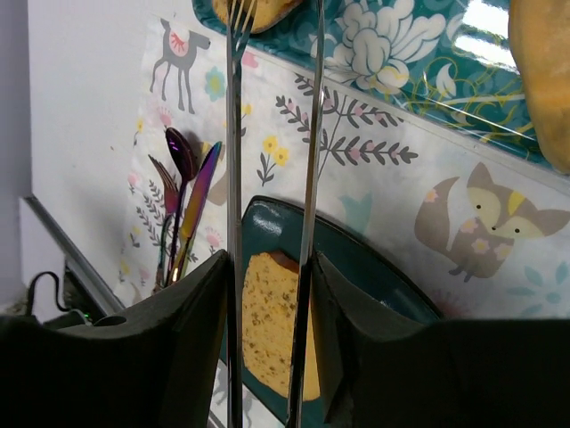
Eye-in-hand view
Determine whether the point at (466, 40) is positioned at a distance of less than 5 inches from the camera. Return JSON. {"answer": false}
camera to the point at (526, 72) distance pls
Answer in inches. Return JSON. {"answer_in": 5.5}
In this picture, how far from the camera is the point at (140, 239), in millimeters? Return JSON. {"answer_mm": 422}
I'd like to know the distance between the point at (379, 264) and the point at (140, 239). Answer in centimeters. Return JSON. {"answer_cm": 31.4}
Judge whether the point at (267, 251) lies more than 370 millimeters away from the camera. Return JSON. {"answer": false}
